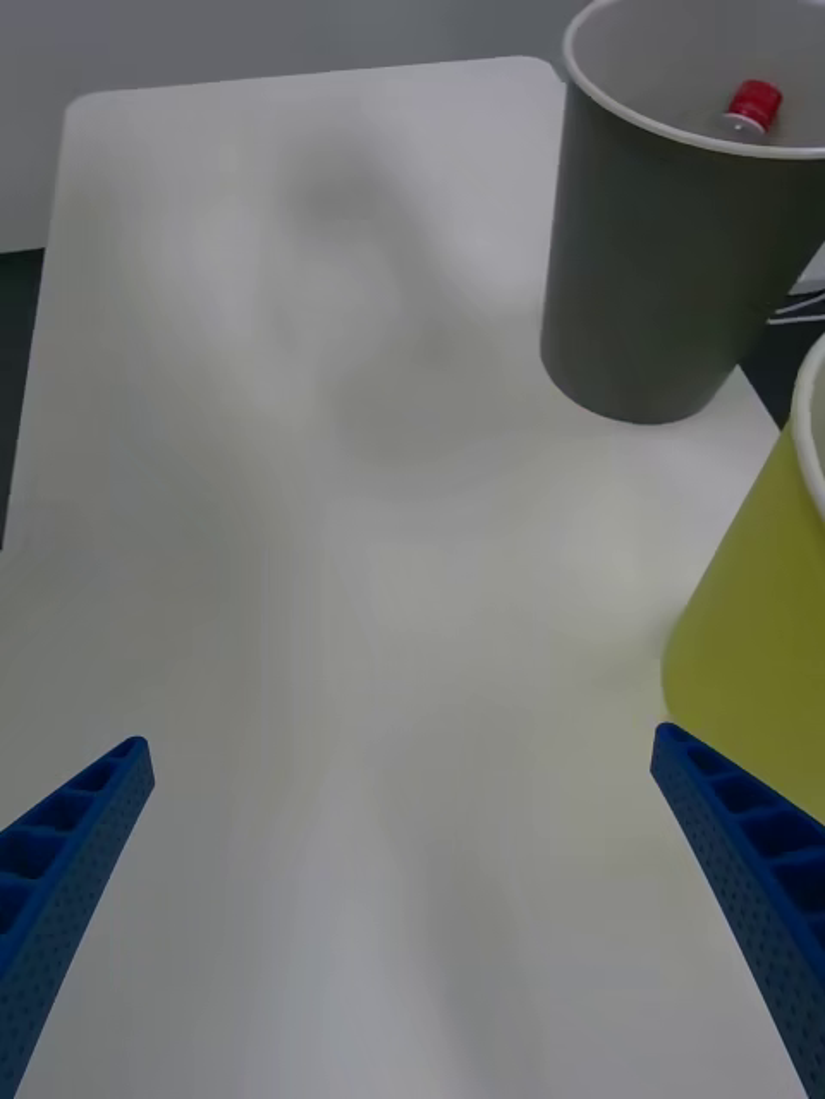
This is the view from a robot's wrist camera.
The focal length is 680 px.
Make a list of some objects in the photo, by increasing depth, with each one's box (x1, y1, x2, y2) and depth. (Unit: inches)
1. yellow bucket: [662, 337, 825, 823], 12.4 in
2. gray bucket: [541, 0, 825, 422], 15.6 in
3. bottle with red cap: [712, 79, 782, 144], 18.0 in

